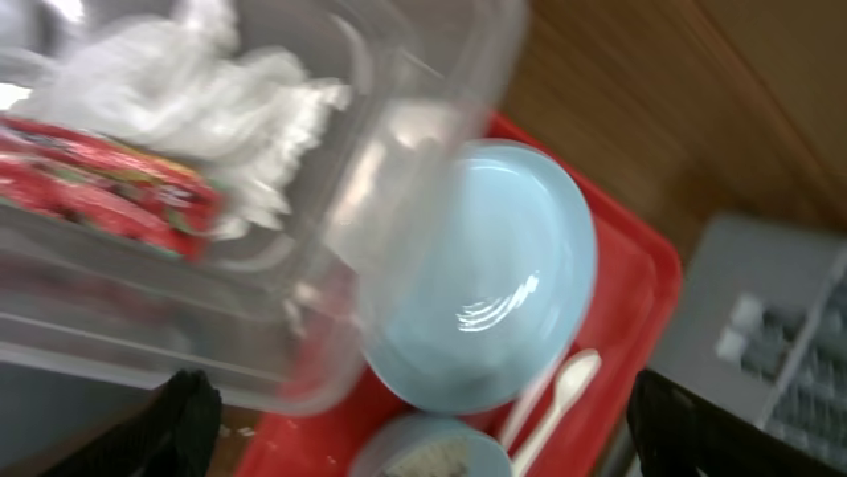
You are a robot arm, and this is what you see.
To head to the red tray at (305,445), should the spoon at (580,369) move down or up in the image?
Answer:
Down.
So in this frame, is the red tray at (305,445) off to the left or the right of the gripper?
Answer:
Left.
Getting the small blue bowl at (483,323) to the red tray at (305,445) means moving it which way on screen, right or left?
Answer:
Left.
